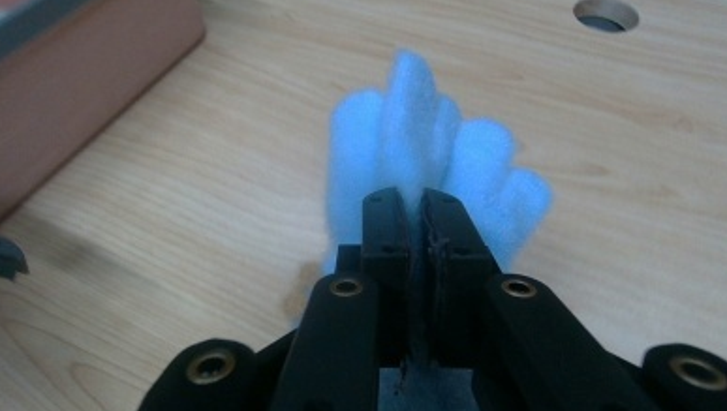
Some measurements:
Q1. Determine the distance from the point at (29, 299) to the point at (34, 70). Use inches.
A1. 4.9 inches

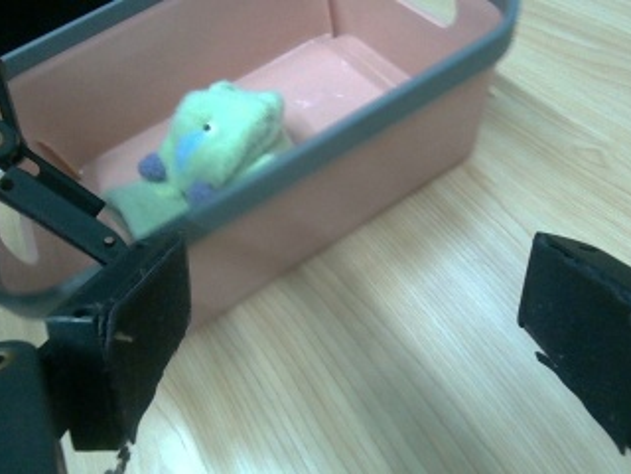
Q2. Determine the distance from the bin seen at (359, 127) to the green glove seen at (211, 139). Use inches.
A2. 4.0 inches

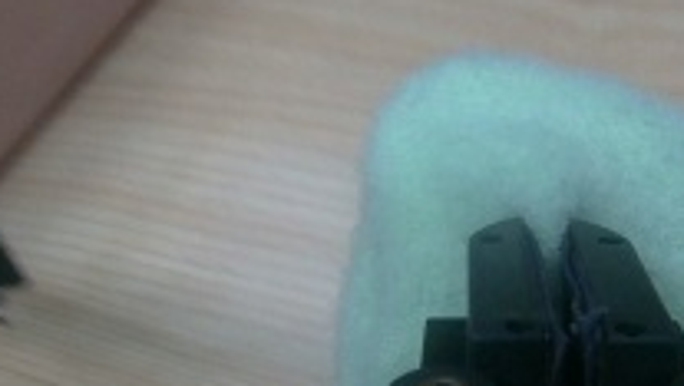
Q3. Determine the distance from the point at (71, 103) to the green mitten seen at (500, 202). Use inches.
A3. 8.4 inches

